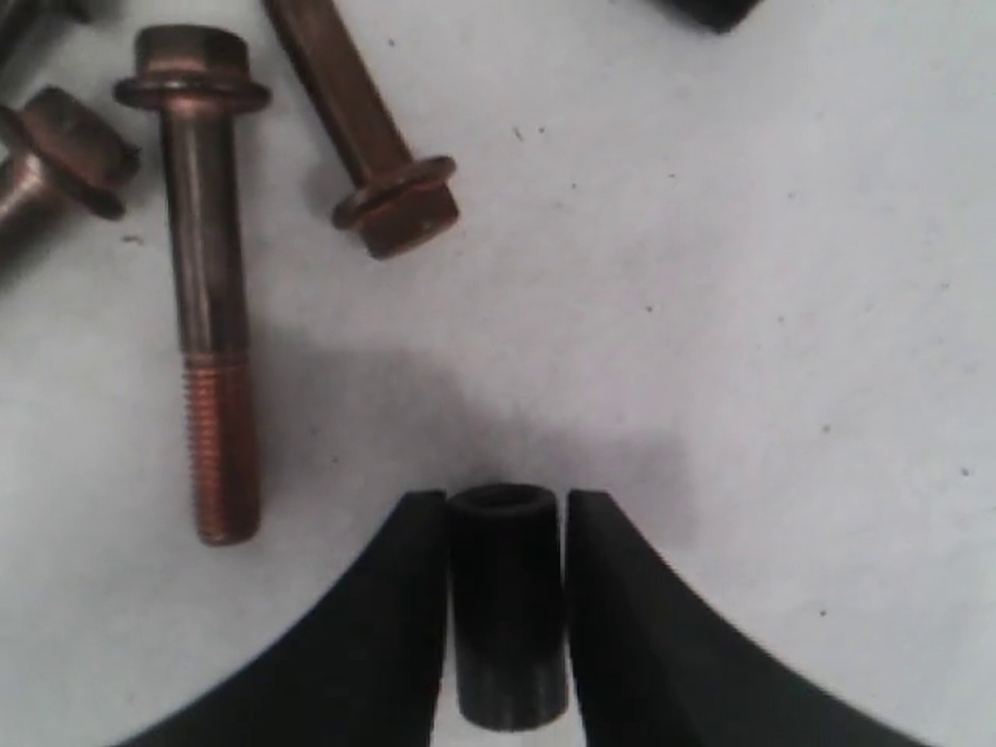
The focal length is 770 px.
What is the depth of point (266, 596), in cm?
11.4
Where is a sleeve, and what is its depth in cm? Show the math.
Location: (506, 624)
Edge pixels: (453, 611), (565, 603)
Span in the image = sqrt((565 - 453)^2 + (611 - 603)^2) = 112 px
Real span ≈ 1.6 cm
Depth = focal length * real span / span in the image = 770 * 1.6 / 112 = 11.0 cm
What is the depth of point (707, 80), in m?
0.124
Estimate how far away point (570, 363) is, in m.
0.122
